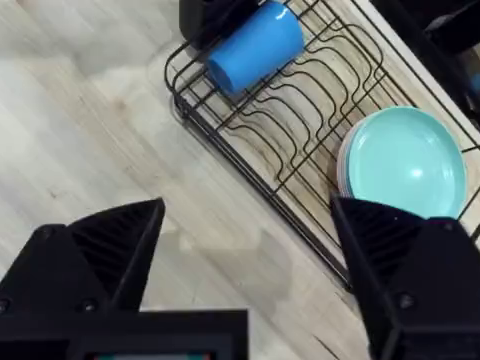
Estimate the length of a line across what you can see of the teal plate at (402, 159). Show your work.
Actual size ≈ 17.4 cm
Opposite edges: (342, 141), (465, 174)
Size in pixels = √((465 - 342)² + (174 - 141)²) = 127 px
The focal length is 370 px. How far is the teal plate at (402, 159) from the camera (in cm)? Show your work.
Depth = focal length · actual size / size in pixels = 370 · 17.4 / 127 = 50.7 cm
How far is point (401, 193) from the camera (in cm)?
47.9
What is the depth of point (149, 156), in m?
0.448
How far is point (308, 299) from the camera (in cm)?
47.3
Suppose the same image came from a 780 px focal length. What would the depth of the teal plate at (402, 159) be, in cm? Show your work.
Depth = focal length · actual size / size in pixels = 780 · 17.4 / 127 = 106.9 cm
